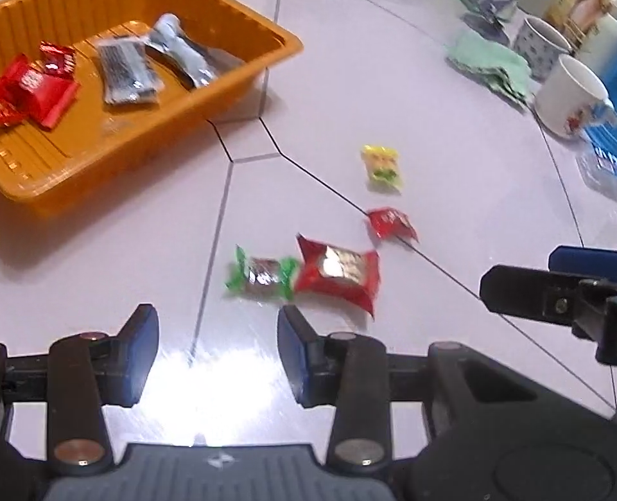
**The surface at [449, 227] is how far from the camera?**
Approximately 0.406 metres

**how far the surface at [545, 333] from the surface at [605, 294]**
Approximately 0.269 metres

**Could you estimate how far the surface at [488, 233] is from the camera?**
Approximately 0.419 metres

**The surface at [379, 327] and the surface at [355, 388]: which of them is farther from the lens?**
The surface at [379, 327]

